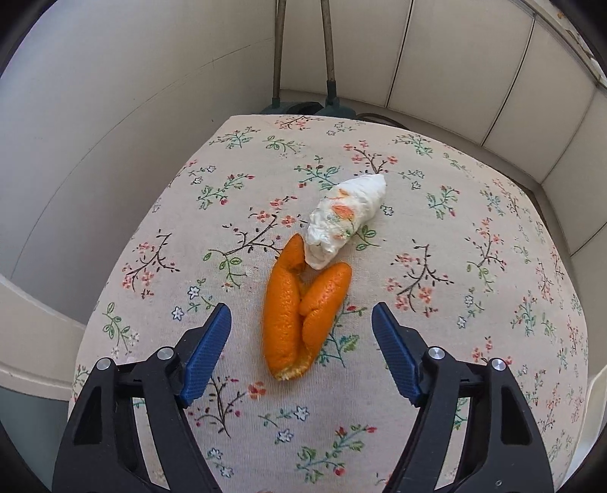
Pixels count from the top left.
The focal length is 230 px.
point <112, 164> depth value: 226mm
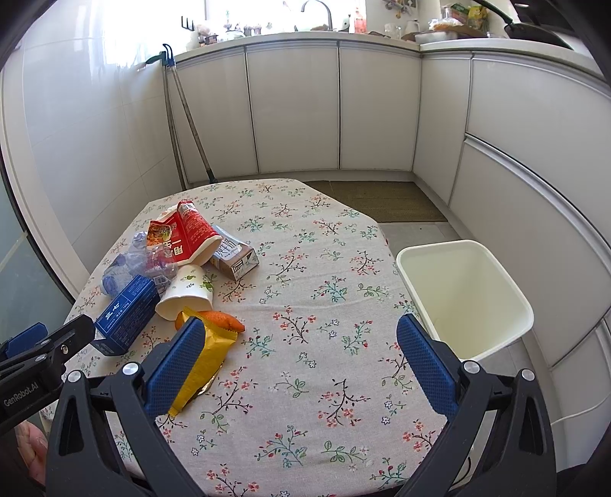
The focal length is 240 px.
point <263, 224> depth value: 453mm
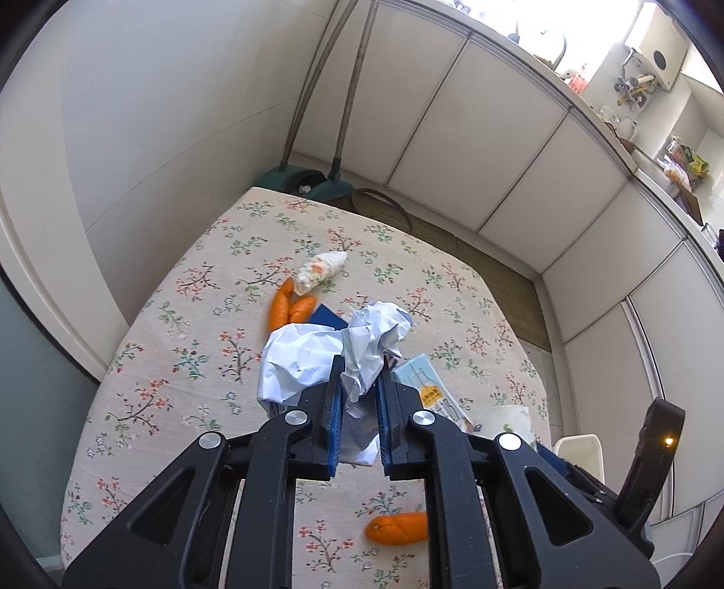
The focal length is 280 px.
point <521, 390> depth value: 382mm
